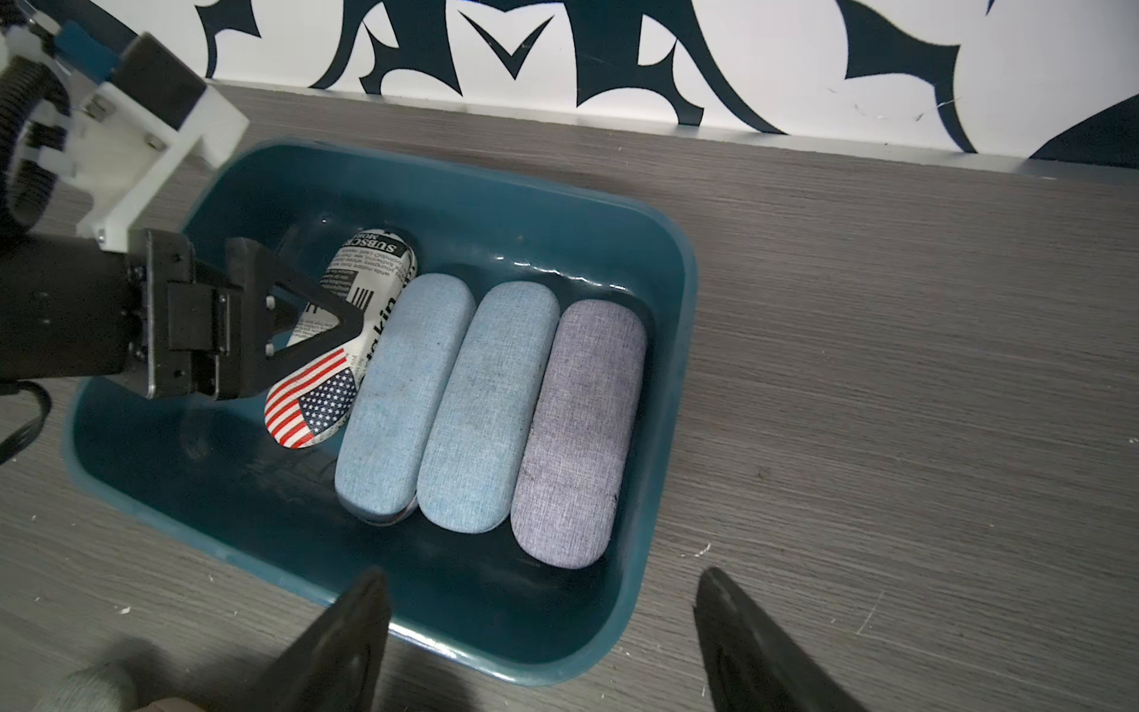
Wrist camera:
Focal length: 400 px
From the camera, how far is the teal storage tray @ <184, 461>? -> 27.9 cm
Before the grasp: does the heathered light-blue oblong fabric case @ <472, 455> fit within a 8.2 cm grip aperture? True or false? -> true
